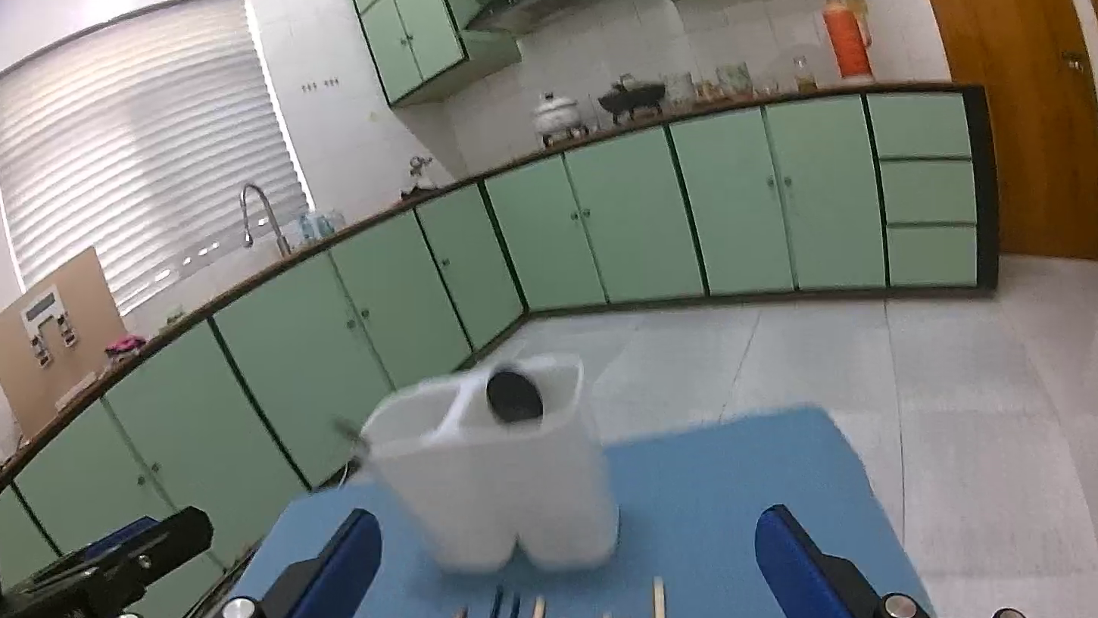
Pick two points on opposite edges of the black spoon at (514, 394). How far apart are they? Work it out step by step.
True span ≈ 3.3 cm
Edge pixels: (488, 400), (539, 390)
Apparent span = √((539 - 488)² + (400 - 390)²) = 52 px
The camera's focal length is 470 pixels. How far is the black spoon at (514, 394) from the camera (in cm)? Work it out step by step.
Depth = focal length × true span / apparent span = 470 × 3.3 / 52 = 29.8 cm
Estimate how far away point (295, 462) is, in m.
1.36
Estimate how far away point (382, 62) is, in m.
2.00
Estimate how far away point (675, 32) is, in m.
1.67
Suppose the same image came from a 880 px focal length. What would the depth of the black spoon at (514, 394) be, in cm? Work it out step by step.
Depth = focal length × true span / apparent span = 880 × 3.3 / 52 = 55.8 cm
